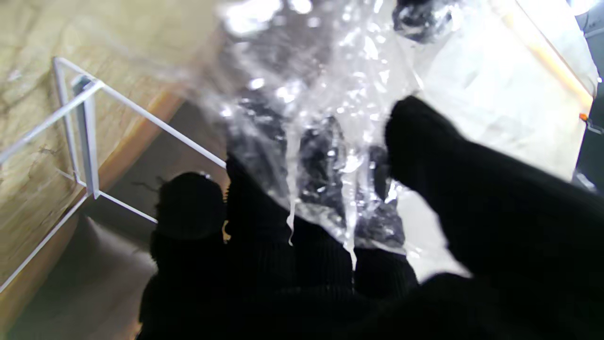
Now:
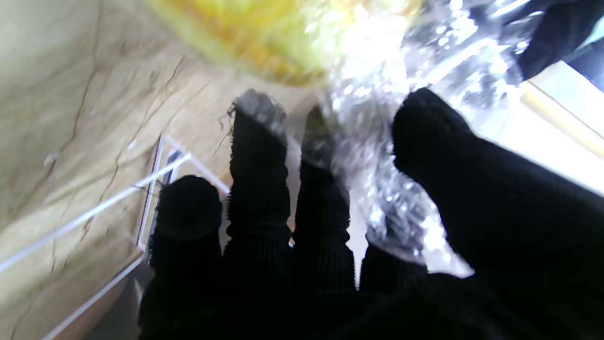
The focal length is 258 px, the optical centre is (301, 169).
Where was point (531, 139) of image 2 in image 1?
[483, 42]
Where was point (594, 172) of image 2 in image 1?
[530, 75]
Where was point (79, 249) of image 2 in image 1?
[1, 199]
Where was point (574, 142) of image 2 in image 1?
[520, 45]
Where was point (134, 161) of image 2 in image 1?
[29, 94]
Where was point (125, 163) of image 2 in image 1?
[15, 97]
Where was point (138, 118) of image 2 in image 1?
[8, 38]
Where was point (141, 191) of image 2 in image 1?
[56, 128]
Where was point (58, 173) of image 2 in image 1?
out of view
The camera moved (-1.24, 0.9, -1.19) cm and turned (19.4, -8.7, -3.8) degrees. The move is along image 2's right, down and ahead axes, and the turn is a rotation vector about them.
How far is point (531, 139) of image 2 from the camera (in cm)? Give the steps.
Match in image 1: (483, 42)
Lens distortion: small
Without the rotation = (483, 42) rotated by (-19.4, 8.7, 3.8) degrees = (532, 143)
Parallax in y = 143 - 139 = 4 px, too small to triangulate
Estimated depth ~ 76.6 cm
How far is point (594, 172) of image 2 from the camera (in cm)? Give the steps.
Match in image 1: (530, 75)
Lens distortion: too large to triangulate
Estimated depth ~ 76.8 cm
